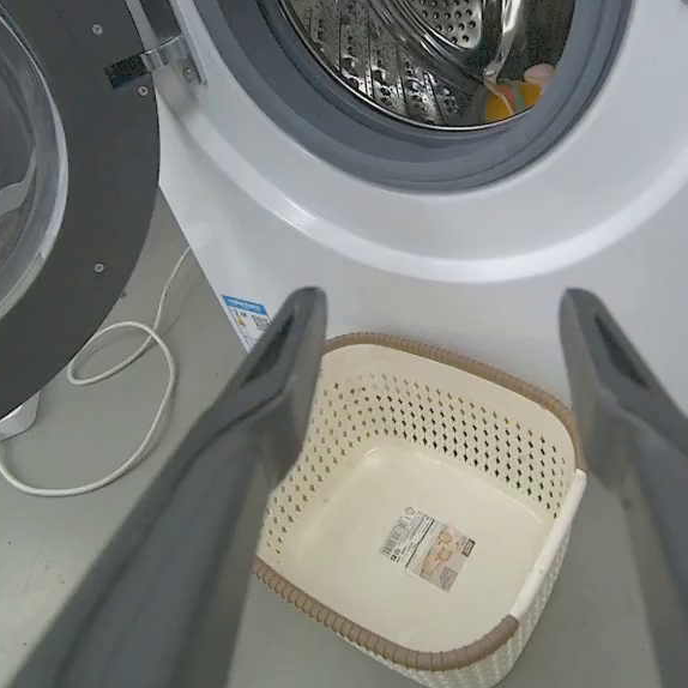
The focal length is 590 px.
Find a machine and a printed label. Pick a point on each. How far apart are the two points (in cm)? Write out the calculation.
Machine: at (617, 41), depth ≈ 34.7 cm
Printed label: at (426, 544), depth ≈ 57.0 cm
Offset across the image ≈ 41.8 cm
Depth offset = 57.0 - 34.7 = 22.3 cm
Distance = sqrt(offset across the image^2 + depth offset^2) = sqrt(41.8^2 + 22.3^2) = 47.4 cm
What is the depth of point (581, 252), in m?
0.43
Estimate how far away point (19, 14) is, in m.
0.39
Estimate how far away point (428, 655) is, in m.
0.36
